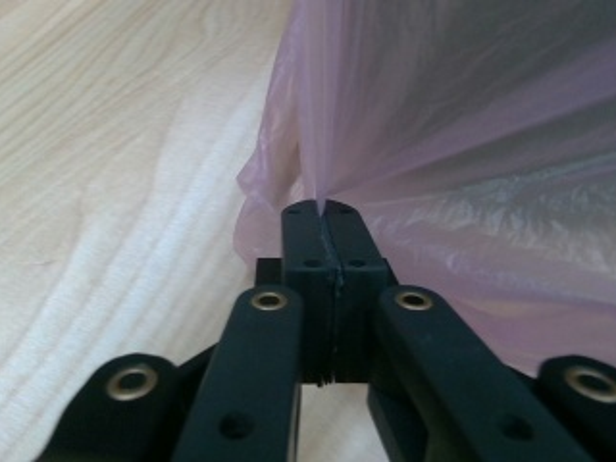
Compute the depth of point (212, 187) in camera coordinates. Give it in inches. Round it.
About 6 inches
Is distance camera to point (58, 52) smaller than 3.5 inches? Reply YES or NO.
NO
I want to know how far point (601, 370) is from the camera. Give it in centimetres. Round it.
About 6 centimetres
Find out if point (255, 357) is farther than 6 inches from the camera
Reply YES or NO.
NO
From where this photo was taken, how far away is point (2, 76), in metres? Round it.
About 0.17 metres
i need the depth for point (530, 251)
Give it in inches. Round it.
About 6 inches
